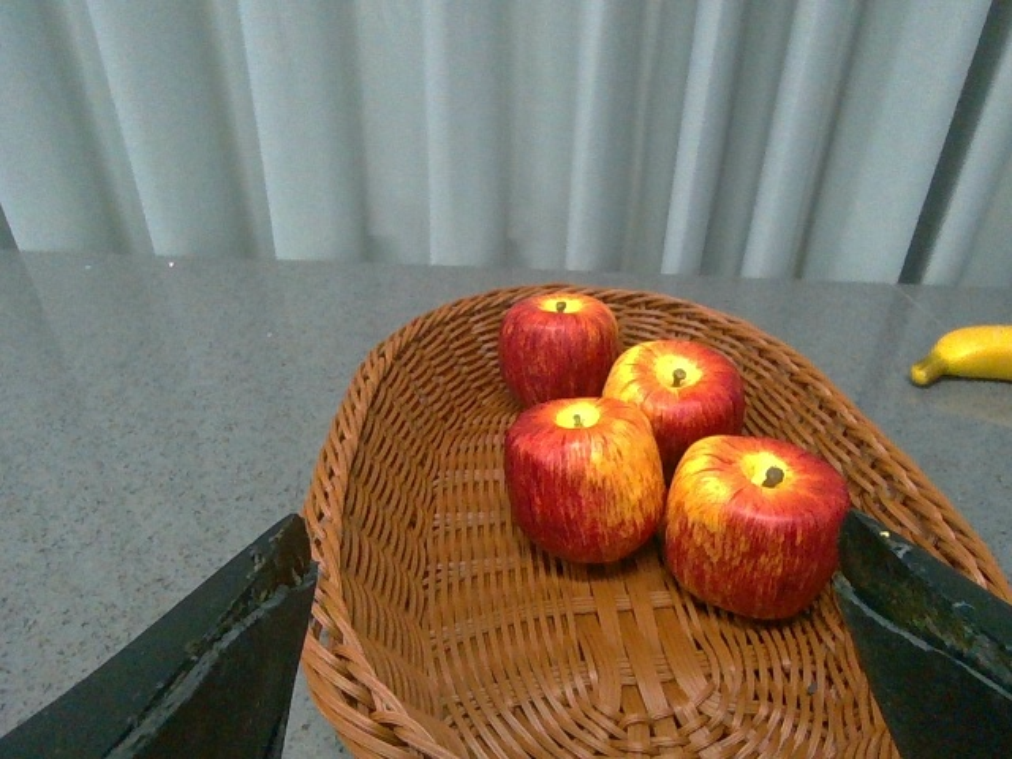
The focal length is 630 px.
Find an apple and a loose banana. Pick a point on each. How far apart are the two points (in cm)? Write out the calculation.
Apple: at (755, 524), depth ≈ 22.5 cm
Loose banana: at (968, 353), depth ≈ 44.7 cm
Offset in the image plane ≈ 25.3 cm
Depth offset = 44.7 - 22.5 = 22.2 cm
Total distance = √(offset in the image plane² + depth offset²) = √(25.3² + 22.2²) = 33.7 cm
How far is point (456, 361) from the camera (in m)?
0.386
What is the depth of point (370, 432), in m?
0.288
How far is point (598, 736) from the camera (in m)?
0.212
